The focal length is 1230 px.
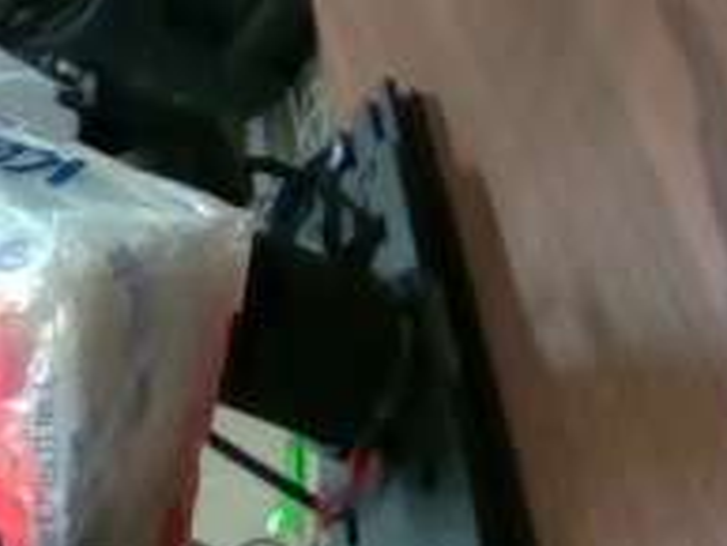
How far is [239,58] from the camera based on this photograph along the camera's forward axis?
1675 millimetres

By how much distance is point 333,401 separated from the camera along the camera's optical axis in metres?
0.42

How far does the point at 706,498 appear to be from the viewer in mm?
360

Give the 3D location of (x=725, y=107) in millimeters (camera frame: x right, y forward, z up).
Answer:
(105, 404, 51)

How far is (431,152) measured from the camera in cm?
52.8

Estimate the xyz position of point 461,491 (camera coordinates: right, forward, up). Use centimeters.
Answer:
(2.7, 40.0, -6.6)

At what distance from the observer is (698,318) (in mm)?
383

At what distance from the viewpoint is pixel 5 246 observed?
0.10 meters

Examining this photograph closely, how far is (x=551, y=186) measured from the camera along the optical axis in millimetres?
458

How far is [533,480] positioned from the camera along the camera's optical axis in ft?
1.36

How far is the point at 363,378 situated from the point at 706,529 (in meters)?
0.12

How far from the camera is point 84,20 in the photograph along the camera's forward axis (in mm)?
1567

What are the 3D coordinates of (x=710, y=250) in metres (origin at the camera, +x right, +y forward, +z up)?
(0.095, 0.388, 0.008)
